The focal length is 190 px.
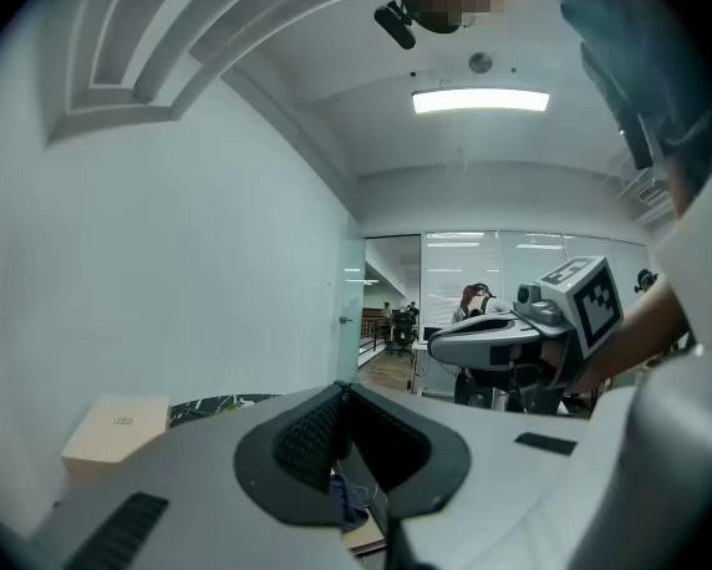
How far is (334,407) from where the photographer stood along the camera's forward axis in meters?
0.083

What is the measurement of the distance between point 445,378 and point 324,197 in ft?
8.576

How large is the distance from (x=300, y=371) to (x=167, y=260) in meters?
1.289

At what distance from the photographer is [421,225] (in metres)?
2.618

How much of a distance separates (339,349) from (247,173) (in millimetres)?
1920

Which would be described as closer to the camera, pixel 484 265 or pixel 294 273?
pixel 294 273

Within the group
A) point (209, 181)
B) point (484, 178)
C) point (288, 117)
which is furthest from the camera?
point (484, 178)

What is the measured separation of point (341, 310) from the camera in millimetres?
2242

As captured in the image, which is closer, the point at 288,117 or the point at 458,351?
the point at 458,351

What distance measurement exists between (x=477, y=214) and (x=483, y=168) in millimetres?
735

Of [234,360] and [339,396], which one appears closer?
[339,396]

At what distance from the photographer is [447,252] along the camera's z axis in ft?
8.215

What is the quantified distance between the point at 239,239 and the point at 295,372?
112.3 cm

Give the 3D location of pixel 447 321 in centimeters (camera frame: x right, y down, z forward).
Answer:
(124.5, 49.4, 241.6)

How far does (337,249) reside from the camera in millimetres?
2172

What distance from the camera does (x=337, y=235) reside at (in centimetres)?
218.1

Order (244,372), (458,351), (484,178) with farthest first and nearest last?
(484,178), (244,372), (458,351)

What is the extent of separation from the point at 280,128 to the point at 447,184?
2.292 metres

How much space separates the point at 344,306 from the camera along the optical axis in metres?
2.298

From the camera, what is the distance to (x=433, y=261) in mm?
2570

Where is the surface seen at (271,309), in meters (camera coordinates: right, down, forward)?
(-0.583, 0.170, 1.223)

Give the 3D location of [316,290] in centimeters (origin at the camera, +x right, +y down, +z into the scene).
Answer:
(-37.2, 5.3, 175.2)

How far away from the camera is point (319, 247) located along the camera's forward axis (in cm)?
180.7
